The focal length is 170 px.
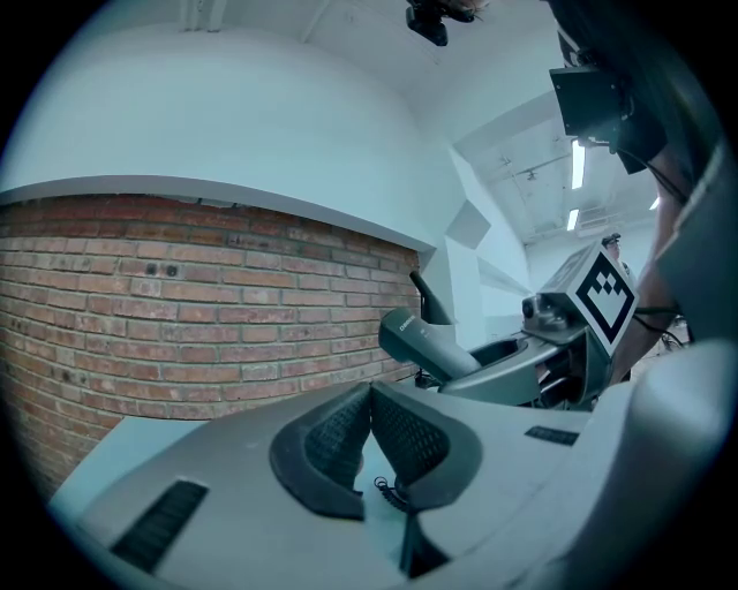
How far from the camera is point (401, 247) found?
0.923 metres

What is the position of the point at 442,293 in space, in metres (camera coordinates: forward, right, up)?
(0.855, 0.382, -0.007)

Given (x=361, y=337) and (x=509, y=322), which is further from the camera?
(x=509, y=322)

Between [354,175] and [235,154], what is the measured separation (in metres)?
0.425

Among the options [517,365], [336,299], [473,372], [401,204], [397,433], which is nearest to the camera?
[397,433]

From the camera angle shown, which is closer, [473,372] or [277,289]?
[473,372]

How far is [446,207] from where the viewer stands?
822 millimetres

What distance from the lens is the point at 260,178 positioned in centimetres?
40.1

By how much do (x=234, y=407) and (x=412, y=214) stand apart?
1035 millimetres

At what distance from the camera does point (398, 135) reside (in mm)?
893

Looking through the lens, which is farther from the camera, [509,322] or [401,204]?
[509,322]

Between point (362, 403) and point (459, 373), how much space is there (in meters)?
0.086

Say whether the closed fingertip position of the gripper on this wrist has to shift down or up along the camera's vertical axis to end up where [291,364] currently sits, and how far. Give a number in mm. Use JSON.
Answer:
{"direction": "down", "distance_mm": 186}

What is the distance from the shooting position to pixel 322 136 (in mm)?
546

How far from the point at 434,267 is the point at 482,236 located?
1.583 feet

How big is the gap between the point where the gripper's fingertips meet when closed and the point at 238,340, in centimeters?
52.2

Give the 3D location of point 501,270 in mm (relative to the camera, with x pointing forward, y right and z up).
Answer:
(1645, 1470, 241)

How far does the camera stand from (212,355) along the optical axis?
1.272 ft

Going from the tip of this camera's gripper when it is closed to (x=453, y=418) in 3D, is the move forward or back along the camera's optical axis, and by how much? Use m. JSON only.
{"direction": "back", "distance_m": 0.055}

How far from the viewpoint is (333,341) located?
24.47 inches

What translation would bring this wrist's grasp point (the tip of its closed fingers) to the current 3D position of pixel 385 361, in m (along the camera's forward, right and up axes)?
(0.637, 0.071, -0.258)

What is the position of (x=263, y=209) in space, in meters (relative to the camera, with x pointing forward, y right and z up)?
(0.526, -0.367, 0.292)

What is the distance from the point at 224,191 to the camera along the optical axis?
37.3 centimetres

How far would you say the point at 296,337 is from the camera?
0.547m

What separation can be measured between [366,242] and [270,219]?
411 mm

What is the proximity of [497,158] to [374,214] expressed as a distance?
106.09 inches

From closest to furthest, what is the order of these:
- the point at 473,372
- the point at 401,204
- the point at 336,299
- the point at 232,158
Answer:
1. the point at 473,372
2. the point at 232,158
3. the point at 336,299
4. the point at 401,204
